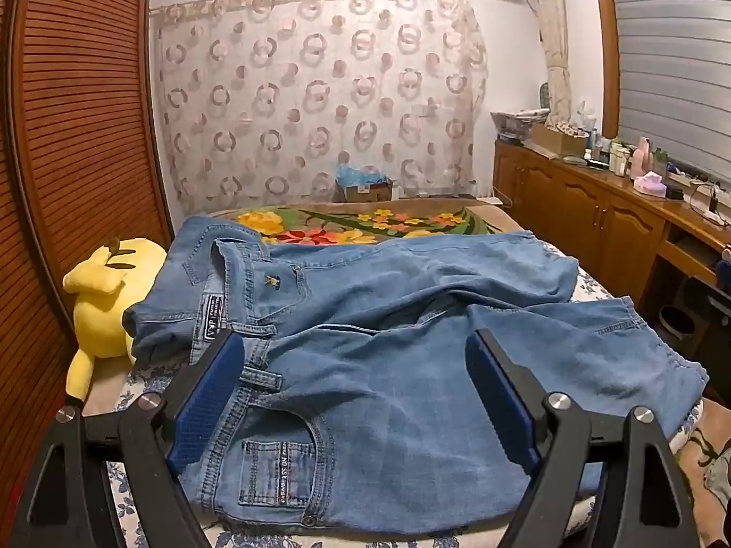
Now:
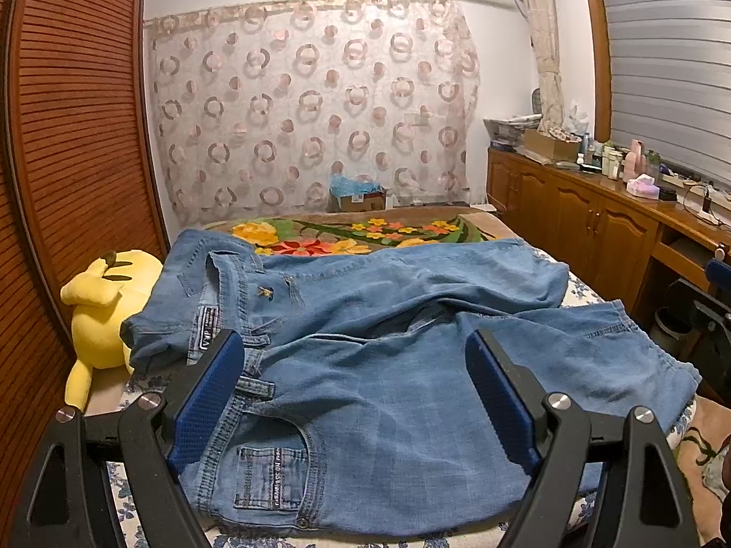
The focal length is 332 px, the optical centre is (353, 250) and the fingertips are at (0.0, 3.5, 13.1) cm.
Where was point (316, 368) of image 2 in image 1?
[324, 359]
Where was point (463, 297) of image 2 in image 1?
[474, 289]
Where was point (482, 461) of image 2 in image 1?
[494, 456]
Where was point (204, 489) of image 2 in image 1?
[208, 485]
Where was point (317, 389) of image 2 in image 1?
[326, 381]
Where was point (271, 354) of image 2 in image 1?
[278, 344]
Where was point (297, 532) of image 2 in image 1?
[303, 530]
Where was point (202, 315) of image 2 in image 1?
[207, 304]
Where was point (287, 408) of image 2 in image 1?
[295, 401]
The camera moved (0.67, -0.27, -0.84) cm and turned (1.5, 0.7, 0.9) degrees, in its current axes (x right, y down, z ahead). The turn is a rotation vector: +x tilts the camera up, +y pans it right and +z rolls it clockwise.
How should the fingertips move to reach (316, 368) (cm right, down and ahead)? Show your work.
Match in image 1: (324, 359)
Lens distortion: small
Corrected for the turn = (324, 359) rotated by (-1.5, -0.7, -0.9) degrees = (321, 369)
Shift in x = 321 − 316 = 5 px, too small to triangulate
Depth ≈ 27.4 cm
Right of the camera ≈ -3.3 cm
Down from the camera ≈ 10.3 cm
From the fingertips = (right, down, depth) − fingertips = (-3.3, 10.3, 27.4) − (0.0, 3.5, 13.1) = (-3.3, 6.8, 14.3) cm
Between the fingers? no
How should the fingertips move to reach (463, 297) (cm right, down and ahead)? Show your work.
Match in image 1: (474, 289)
Lens distortion: small
Corrected for the turn = (474, 289) rotated by (-1.5, -0.7, -0.9) degrees = (470, 296)
Shift in x = 470 − 463 = 7 px, too small to triangulate
Depth ≈ 36.7 cm
Right of the camera ≈ 12.7 cm
Down from the camera ≈ 5.5 cm
From the fingertips = (right, down, depth) − fingertips = (12.7, 5.5, 36.7) − (0.0, 3.5, 13.1) = (12.7, 2.0, 23.6) cm
Between the fingers? no
